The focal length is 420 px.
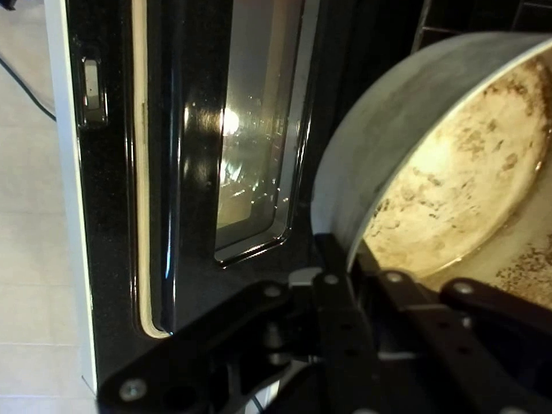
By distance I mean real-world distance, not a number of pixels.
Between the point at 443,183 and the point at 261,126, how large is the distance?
1.177ft

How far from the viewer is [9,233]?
1116 millimetres

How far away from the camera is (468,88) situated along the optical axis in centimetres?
12.8

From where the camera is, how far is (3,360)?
1319mm

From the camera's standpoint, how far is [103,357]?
50.4 centimetres

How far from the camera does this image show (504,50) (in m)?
0.14

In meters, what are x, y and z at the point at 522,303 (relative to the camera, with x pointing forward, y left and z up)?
(0.115, -0.066, -0.026)

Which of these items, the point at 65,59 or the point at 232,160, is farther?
the point at 232,160

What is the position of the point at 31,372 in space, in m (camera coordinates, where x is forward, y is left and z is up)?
(1.361, 0.803, -0.544)

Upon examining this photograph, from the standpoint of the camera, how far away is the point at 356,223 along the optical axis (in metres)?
0.15

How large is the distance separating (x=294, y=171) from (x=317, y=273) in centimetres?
44.1

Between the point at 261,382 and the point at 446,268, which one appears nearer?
the point at 261,382

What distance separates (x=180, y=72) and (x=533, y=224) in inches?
11.63

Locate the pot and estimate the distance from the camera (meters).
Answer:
(445, 190), 0.223 meters

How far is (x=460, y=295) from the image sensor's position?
0.385ft

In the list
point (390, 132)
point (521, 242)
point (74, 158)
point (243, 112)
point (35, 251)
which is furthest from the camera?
point (35, 251)

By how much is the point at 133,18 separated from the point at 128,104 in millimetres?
74

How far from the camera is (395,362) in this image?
0.313 feet
